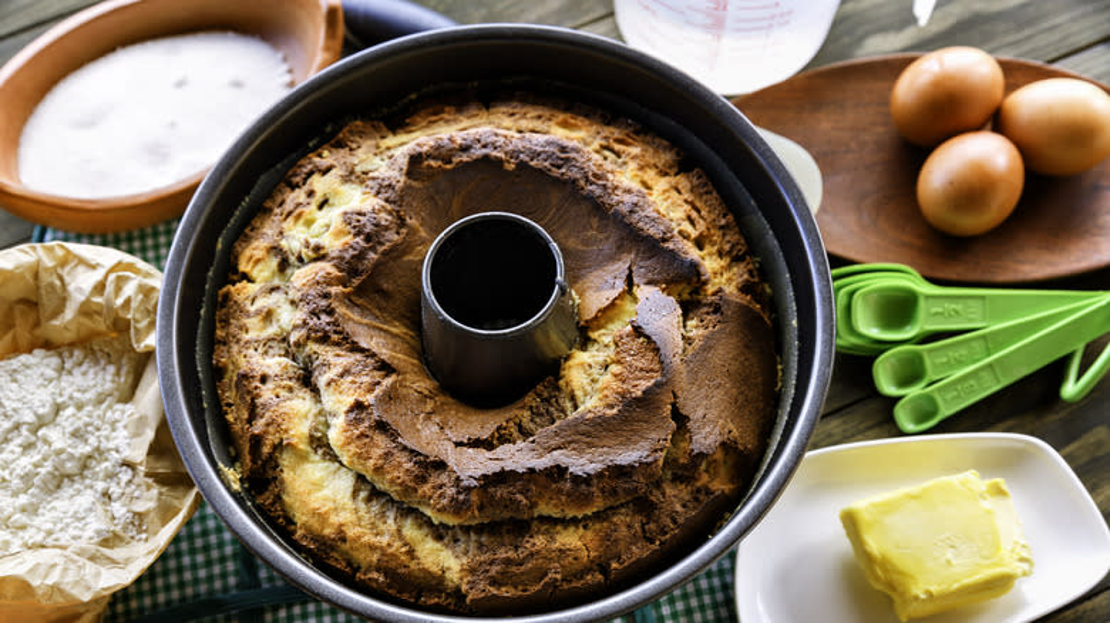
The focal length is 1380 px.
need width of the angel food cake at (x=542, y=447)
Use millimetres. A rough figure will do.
207 mm
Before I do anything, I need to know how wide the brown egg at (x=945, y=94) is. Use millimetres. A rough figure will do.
39 mm
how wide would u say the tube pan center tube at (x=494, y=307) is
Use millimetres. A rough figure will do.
57 mm
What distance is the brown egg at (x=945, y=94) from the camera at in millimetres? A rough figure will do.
619 mm
